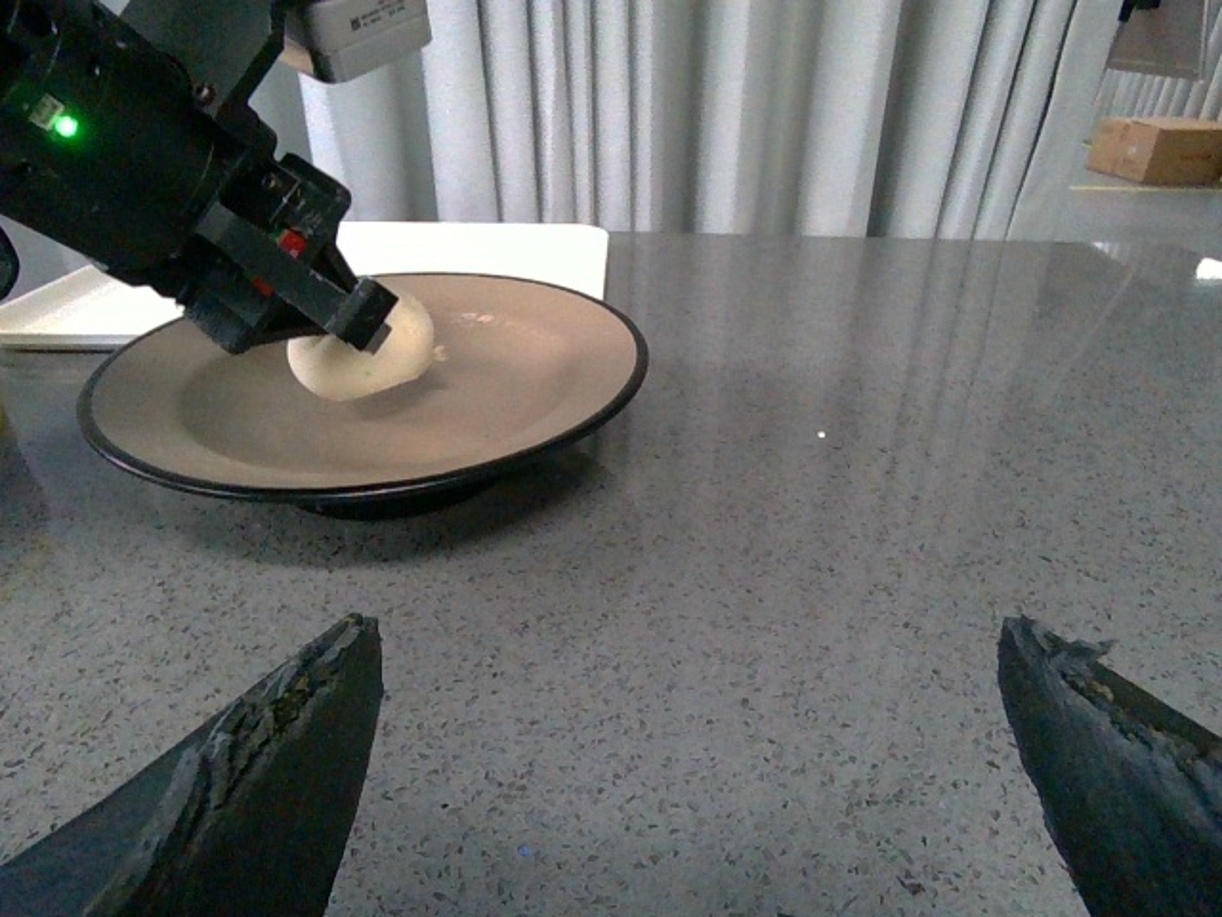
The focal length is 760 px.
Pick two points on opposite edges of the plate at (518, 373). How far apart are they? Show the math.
Real size ~ 20.9 cm
Edge pixels: (103, 458), (644, 340)
Size in the image = sqrt((644 - 103)**2 + (458 - 340)**2) = 554 px
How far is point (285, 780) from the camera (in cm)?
7.6
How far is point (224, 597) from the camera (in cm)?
25.4
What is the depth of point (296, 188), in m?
0.245
